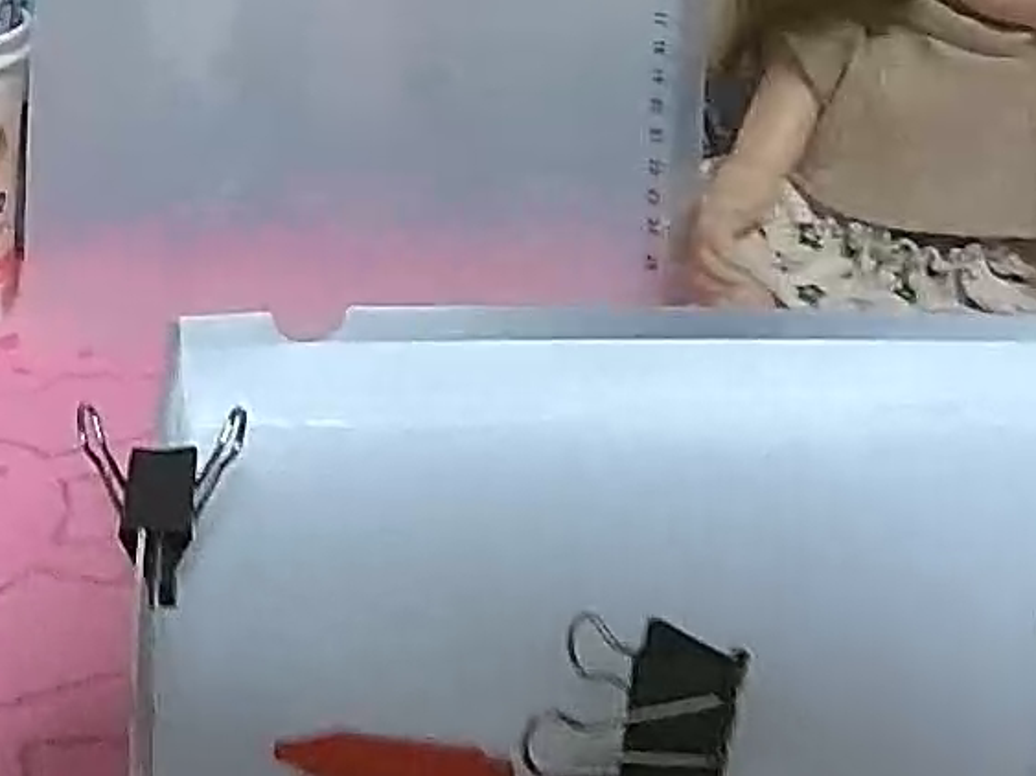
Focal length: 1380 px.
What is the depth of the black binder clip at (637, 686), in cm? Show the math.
True size: about 3.1 cm
Edge pixels: (618, 775), (653, 619)
Size in pixels = sqrt((653 - 618)^2 + (775 - 619)^2) = 160 px
Distance from the camera = focal length * true size / size in pixels = 1380 * 3.1 / 160 = 26.7 cm
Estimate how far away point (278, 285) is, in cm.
41.7
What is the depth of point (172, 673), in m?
0.269
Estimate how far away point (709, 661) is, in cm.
25.2
